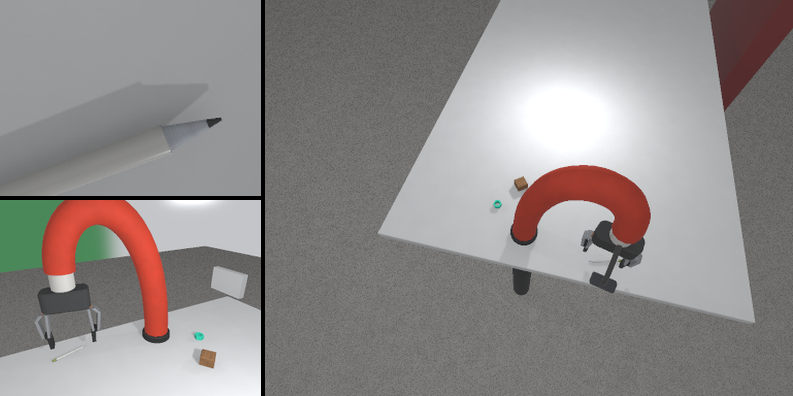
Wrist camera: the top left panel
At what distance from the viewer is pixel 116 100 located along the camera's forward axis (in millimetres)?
125

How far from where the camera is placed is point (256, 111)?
0.133 metres

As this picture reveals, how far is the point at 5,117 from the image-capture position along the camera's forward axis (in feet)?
0.402

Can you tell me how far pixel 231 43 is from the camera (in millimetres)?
121

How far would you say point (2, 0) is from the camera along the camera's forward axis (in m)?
0.107

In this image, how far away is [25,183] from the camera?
128 mm

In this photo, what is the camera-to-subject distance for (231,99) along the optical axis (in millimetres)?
130
